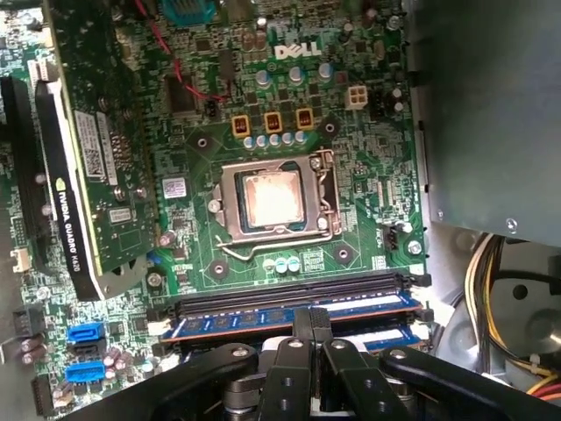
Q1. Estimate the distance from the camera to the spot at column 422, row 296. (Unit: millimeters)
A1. Approx. 194 mm.

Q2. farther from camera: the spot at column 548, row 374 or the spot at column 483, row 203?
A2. The spot at column 548, row 374.

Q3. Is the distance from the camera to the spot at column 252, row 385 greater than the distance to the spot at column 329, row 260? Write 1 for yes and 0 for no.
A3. 0

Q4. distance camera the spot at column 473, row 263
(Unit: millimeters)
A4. Approx. 203 mm.

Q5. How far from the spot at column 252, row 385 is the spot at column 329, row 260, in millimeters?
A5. Approx. 114 mm.

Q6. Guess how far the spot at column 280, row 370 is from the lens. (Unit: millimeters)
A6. Approx. 95 mm.

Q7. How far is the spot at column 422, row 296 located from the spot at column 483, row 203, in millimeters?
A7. Approx. 63 mm.

